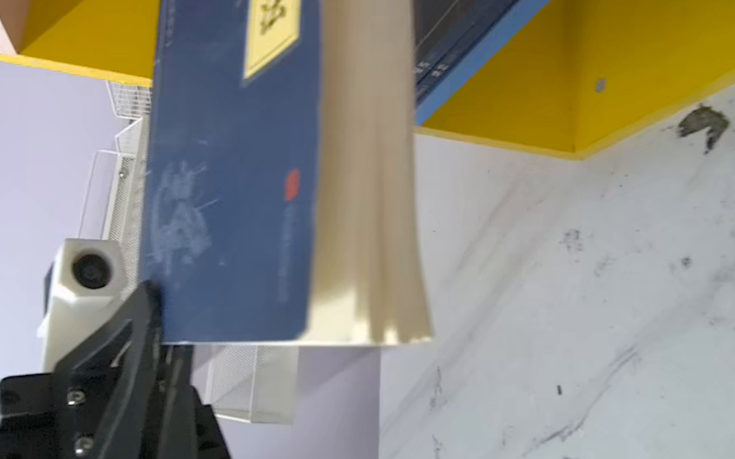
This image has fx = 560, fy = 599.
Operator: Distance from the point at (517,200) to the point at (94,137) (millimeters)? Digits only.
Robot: 593
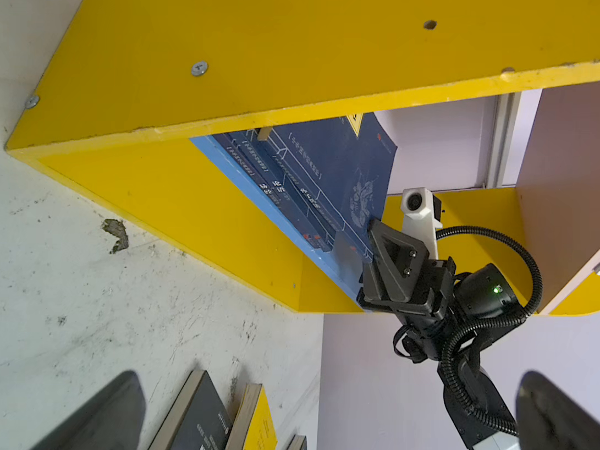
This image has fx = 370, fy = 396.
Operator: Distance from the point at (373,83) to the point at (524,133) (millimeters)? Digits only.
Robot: 574
